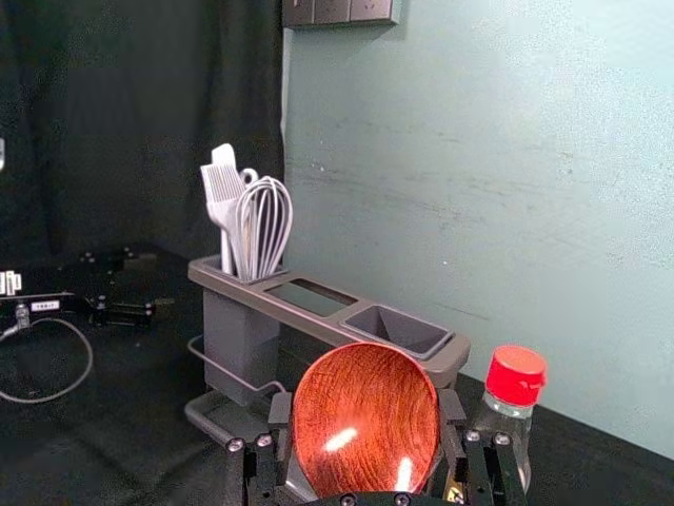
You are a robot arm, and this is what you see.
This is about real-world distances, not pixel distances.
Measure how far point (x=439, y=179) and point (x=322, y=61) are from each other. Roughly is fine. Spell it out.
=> Three hundred sixty-one millimetres
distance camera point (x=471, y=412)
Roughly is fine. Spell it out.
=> Four hundred fifty-nine millimetres
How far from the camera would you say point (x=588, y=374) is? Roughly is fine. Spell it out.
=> Seven hundred twelve millimetres
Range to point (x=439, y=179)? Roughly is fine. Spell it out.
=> Seven hundred ninety-three millimetres
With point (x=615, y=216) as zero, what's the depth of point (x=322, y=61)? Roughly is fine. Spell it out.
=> Two hundred thirty-five millimetres
